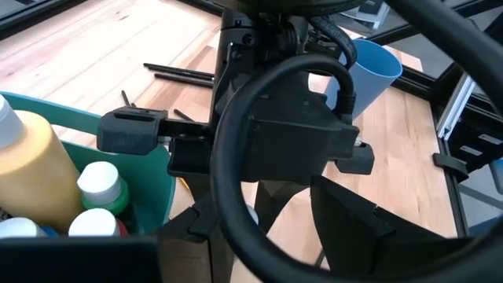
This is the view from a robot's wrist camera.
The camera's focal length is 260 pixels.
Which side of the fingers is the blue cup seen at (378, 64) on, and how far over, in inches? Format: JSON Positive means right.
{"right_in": 6.9}
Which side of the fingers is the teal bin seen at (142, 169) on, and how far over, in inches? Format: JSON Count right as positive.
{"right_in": -4.2}
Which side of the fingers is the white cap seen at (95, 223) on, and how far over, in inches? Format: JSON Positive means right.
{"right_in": -4.5}
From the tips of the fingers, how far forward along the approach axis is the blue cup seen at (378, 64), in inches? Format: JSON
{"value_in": 11.9}
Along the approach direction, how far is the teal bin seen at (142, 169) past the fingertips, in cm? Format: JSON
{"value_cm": 10.1}
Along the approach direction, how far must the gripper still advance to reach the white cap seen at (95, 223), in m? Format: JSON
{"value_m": 0.041}
